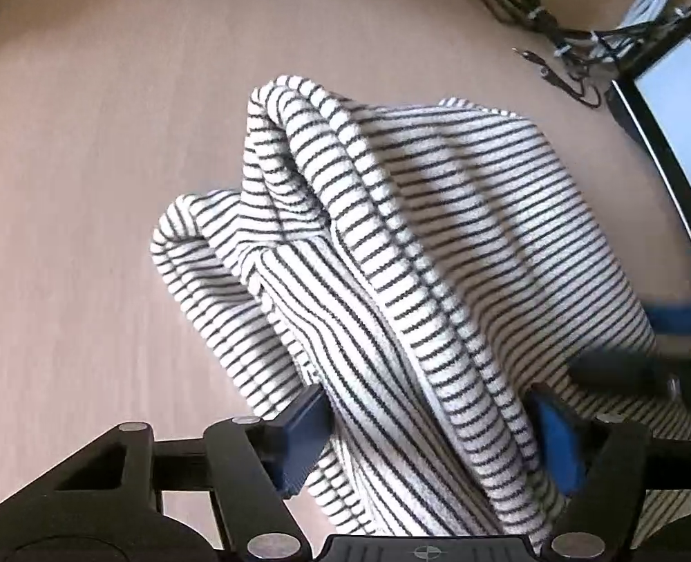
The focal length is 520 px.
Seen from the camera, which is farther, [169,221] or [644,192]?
[644,192]

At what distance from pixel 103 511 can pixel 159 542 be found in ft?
0.039

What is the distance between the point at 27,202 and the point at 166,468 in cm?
13.0

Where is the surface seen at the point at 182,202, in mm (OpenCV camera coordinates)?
(-53, -25, 164)

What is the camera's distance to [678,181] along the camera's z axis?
440 millimetres

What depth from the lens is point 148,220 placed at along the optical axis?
190 mm

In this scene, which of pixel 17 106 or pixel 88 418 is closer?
pixel 88 418

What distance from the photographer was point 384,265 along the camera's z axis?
5.37 inches

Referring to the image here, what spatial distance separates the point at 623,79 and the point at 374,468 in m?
0.532

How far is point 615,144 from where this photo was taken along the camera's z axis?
46.3 cm

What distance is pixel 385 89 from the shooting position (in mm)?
305

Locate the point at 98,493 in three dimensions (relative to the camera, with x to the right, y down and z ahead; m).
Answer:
(-0.039, 0.032, 0.071)

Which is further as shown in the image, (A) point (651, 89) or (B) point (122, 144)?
(A) point (651, 89)

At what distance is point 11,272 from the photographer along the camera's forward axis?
154mm

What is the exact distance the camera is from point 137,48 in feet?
0.735

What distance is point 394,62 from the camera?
323 millimetres

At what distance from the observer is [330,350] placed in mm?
145

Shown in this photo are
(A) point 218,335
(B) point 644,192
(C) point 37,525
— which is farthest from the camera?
(B) point 644,192

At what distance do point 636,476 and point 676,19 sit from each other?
58.4cm

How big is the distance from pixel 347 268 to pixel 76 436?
0.099 m

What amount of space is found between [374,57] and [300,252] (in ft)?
0.704

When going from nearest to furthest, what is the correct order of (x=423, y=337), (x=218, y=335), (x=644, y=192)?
1. (x=423, y=337)
2. (x=218, y=335)
3. (x=644, y=192)

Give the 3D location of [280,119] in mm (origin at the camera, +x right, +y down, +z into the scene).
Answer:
(-19, -45, 142)
